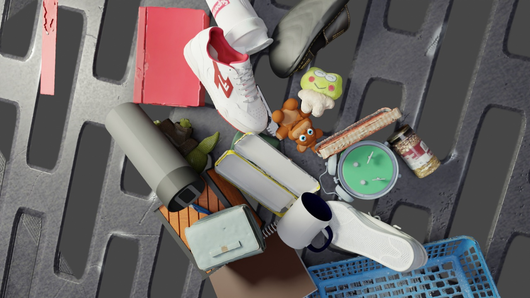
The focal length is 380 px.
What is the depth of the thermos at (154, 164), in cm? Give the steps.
Opposite edges: (117, 106), (191, 203)
Physical size parallel to the image plane ≈ 23.8 cm
Apparent size = √((191 - 117)² + (203 - 106)²) = 122 px
Depth = focal length · physical size / apparent size = 380 · 23.8 / 122 = 74.1 cm
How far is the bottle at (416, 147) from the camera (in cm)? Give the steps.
Opposite edges: (395, 131), (432, 173)
Physical size parallel to the image plane ≈ 11.7 cm
Apparent size = √((432 - 395)² + (173 - 131)²) = 56 px
Depth = focal length · physical size / apparent size = 380 · 11.7 / 56 = 79.4 cm
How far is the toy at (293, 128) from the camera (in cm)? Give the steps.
Opposite edges: (273, 112), (315, 152)
Physical size parallel to the image plane ≈ 12.7 cm
Apparent size = √((315 - 273)² + (152 - 112)²) = 58 px
Depth = focal length · physical size / apparent size = 380 · 12.7 / 58 = 83.2 cm
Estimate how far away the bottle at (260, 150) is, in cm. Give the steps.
Opposite edges: (239, 138), (287, 169)
Physical size parallel to the image plane ≈ 12.5 cm
Apparent size = √((287 - 239)² + (169 - 138)²) = 57 px
Depth = focal length · physical size / apparent size = 380 · 12.5 / 57 = 83.3 cm
